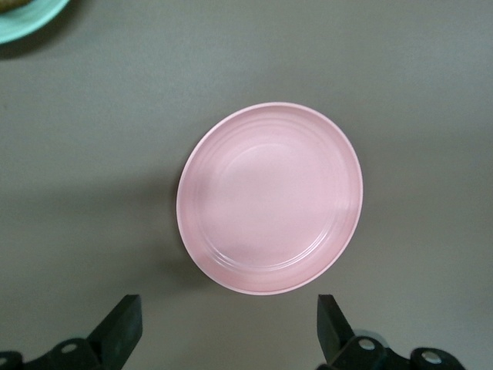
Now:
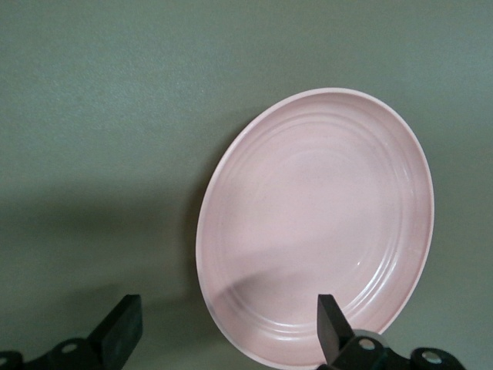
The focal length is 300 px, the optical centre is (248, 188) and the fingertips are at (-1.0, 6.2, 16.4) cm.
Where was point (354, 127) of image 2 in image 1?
[300, 127]
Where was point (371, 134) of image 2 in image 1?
[314, 132]
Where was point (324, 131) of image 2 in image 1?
[275, 130]
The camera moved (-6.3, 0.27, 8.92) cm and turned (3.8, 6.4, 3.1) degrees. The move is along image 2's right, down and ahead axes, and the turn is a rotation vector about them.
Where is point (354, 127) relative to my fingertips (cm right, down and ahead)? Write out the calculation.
In image 1: (300, 127)
Lens distortion: small
Corrected for the turn = (300, 127) rotated by (-3.8, -6.4, -3.1) degrees = (263, 146)
Shift in x = 263 - 354 = -91 px
Pixels from centre = 263 - 248 = 15 px
Depth = (focal length · move right - pixels from centre · move ahead) / shift = (300 · (-6.3) - 15 · 8.92) / (-91) = (-1890 - 133.8) / (-91) = -2023.8 / (-91) = 22.2 cm
Right of the camera = (x - centre x) · depth / focal length = (354 - 248) · 22.2 / 300 = 7.8 cm
Down from the camera = (y - centre y) · depth / focal length = (127 - 188) · 22.2 / 300 = -4.5 cm
Offset = (right, down, depth) - fingertips = (7.8, -4.5, 22.2) - (-1.0, 6.2, 16.4) = (8.8, -10.7, 5.8) cm
Between the fingers? no
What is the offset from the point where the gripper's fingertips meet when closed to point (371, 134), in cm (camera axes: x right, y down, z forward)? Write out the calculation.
In image 1: (314, 132)
Lens distortion: small
Corrected for the turn = (314, 132) rotated by (-3.8, -6.4, -3.1) degrees = (277, 151)
Shift in x = 277 - 371 = -94 px
Pixels from centre = 277 - 248 = 29 px
Depth = (focal length · move right - pixels from centre · move ahead) / shift = (300 · (-6.3) - 29 · 8.92) / (-94) = (-1890 - 258.68) / (-94) = -2148.68 / (-94) = 22.9 cm
Right of the camera = (x - centre x) · depth / focal length = (371 - 248) · 22.9 / 300 = 9.4 cm
Down from the camera = (y - centre y) · depth / focal length = (134 - 188) · 22.9 / 300 = -4.1 cm
Offset = (right, down, depth) - fingertips = (9.4, -4.1, 22.9) - (-1.0, 6.2, 16.4) = (10.4, -10.3, 6.5) cm
Between the fingers? no
